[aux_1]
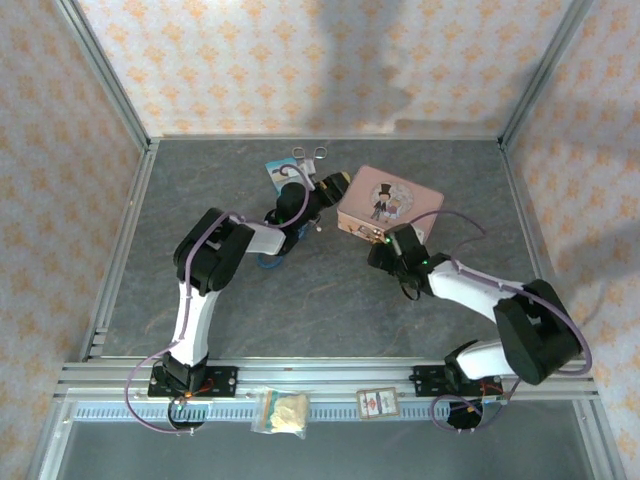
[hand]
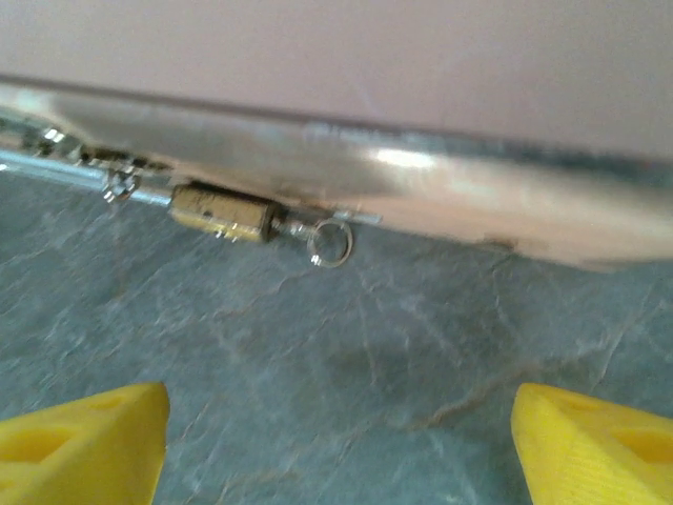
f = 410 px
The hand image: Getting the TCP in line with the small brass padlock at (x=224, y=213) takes 33 mm to the left and 31 mm up.
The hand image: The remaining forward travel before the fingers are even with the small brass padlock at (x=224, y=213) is 39 mm.
